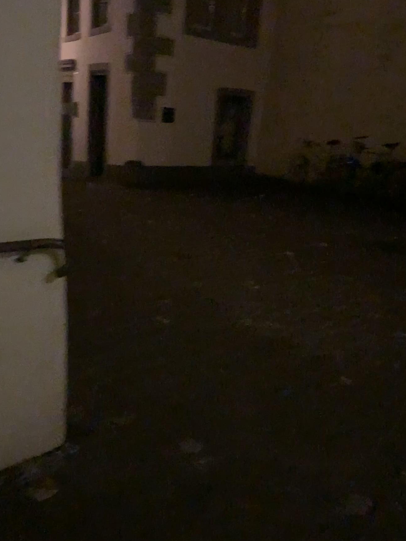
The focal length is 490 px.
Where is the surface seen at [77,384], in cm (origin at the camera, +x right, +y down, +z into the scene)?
(-60, 54, 236)

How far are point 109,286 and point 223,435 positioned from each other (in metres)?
1.84

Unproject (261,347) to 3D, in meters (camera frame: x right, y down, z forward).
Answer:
(0.35, 0.46, 2.97)

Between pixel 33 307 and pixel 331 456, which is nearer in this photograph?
pixel 33 307

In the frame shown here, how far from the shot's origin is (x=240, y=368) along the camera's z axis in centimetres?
270

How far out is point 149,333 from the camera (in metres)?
2.97

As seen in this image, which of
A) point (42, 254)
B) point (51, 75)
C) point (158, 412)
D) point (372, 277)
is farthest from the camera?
point (372, 277)

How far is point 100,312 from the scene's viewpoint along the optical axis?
125 inches

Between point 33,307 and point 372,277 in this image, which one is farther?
point 372,277

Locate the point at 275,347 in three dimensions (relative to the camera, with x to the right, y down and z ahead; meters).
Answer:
(0.43, 0.46, 2.99)

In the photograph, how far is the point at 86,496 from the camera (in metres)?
1.75

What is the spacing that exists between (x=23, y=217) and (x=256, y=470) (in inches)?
50.2

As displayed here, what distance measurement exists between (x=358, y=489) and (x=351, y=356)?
1.17 metres

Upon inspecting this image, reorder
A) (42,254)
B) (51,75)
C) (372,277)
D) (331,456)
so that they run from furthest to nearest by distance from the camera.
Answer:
1. (372,277)
2. (331,456)
3. (42,254)
4. (51,75)

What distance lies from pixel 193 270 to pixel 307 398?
6.60 feet

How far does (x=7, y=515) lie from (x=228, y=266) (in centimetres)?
307

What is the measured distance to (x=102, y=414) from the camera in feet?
7.12

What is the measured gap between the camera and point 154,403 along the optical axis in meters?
2.29

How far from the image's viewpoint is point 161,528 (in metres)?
1.65

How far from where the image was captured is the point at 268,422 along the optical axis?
2.24m

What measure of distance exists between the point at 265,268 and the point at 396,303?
1.16 meters

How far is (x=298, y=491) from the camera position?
184 cm

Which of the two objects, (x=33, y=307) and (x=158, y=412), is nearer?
(x=33, y=307)
